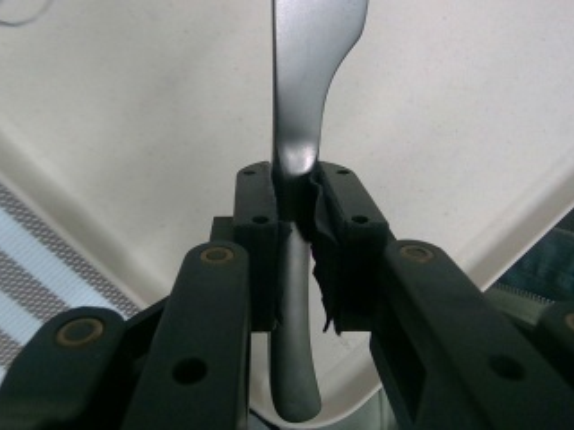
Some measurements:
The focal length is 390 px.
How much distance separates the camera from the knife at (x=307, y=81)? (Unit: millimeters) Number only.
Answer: 97
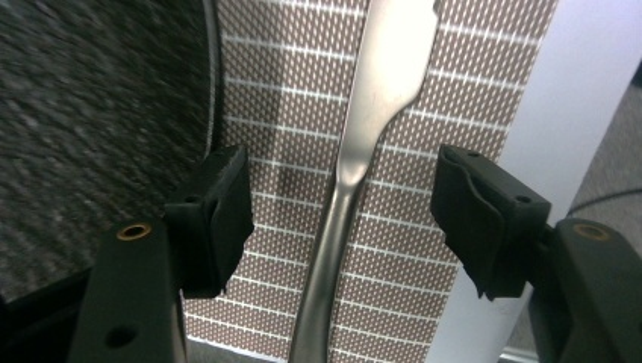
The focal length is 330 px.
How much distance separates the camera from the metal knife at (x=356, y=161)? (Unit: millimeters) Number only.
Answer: 113
